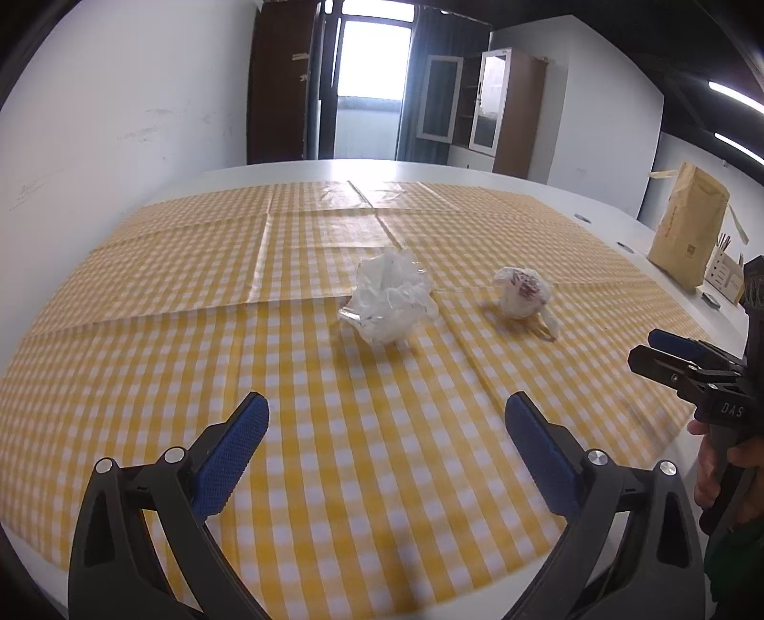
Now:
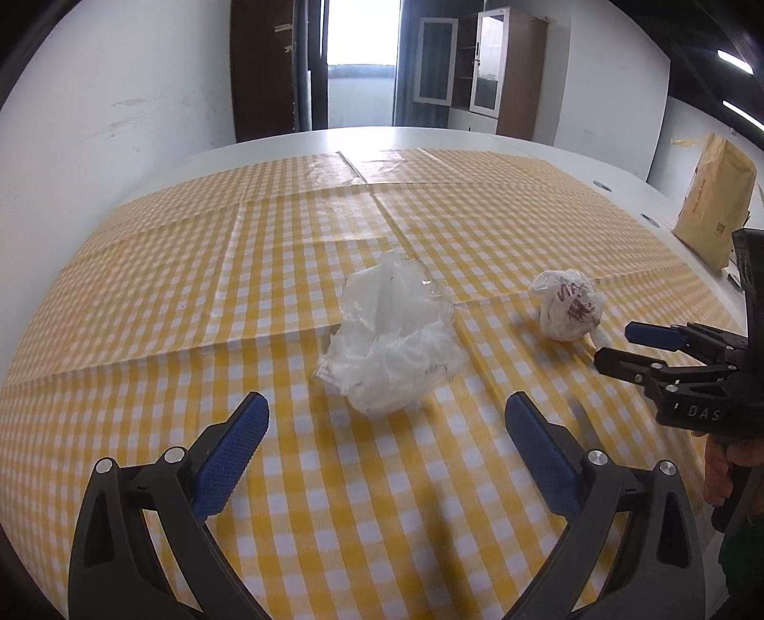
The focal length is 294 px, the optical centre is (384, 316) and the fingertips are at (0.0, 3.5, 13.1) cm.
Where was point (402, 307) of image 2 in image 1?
[398, 279]
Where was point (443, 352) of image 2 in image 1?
[424, 298]
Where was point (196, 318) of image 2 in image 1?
[238, 289]
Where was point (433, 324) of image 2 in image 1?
[418, 284]
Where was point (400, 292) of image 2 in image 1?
[397, 272]
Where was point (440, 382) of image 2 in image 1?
[422, 331]
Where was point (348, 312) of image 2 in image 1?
[361, 283]
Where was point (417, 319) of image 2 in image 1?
[408, 280]
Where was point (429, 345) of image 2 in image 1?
[415, 291]
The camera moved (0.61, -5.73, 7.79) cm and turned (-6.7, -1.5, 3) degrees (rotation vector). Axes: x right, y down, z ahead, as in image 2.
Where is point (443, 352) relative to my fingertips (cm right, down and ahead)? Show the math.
In image 1: (424, 298)
Lens distortion: small
Without the rotation = (424, 298) rotated by (6.7, 1.5, -3) degrees = (431, 261)
Shift in y = 261 - 352 = -91 px
Pixels from centre = 261 - 316 = -55 px
Depth = (focal length * move down - pixels from centre * move ahead) / shift = (294 * (-5.73) - (-55) * 7.79) / (-91) = (-1684.62 - (-428.45)) / (-91) = -1256.17 / (-91) = 13.8 cm
Right of the camera = (x - centre x) * depth / focal length = (443 - 384) * 13.8 / 294 = 2.8 cm
Down from the camera = (y - centre y) * depth / focal length = (352 - 316) * 13.8 / 294 = 1.7 cm
Offset = (right, down, depth) - fingertips = (2.8, 1.7, 13.8) - (0.0, 3.5, 13.1) = (2.8, -1.8, 0.7) cm
Between the fingers? maybe
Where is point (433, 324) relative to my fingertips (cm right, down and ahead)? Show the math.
In image 1: (418, 284)
Lens distortion: small
Without the rotation = (418, 284) rotated by (6.7, 1.5, -3) degrees = (424, 246)
Shift in y = 246 - 324 = -78 px
Pixels from centre = 246 - 316 = -70 px
Depth = (focal length * move down - pixels from centre * move ahead) / shift = (294 * (-5.73) - (-70) * 7.79) / (-78) = (-1684.62 - (-545.3)) / (-78) = -1139.32 / (-78) = 14.6 cm
Right of the camera = (x - centre x) * depth / focal length = (433 - 384) * 14.6 / 294 = 2.4 cm
Down from the camera = (y - centre y) * depth / focal length = (324 - 316) * 14.6 / 294 = 0.4 cm
Offset = (right, down, depth) - fingertips = (2.4, 0.4, 14.6) - (0.0, 3.5, 13.1) = (2.4, -3.1, 1.5) cm
Between the fingers? no
